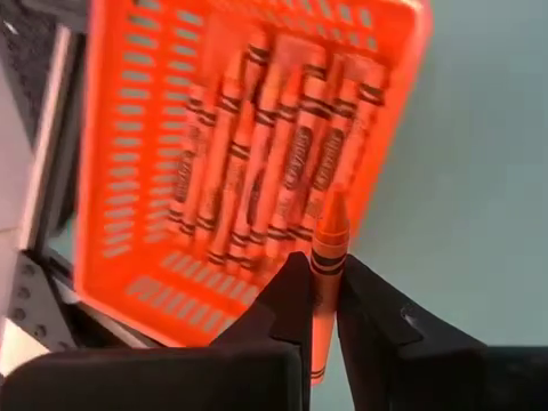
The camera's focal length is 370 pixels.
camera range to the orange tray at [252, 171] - 177 millimetres.
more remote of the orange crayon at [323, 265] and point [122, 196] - Point [122, 196].
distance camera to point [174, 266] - 193 millimetres.
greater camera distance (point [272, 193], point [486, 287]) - Point [272, 193].
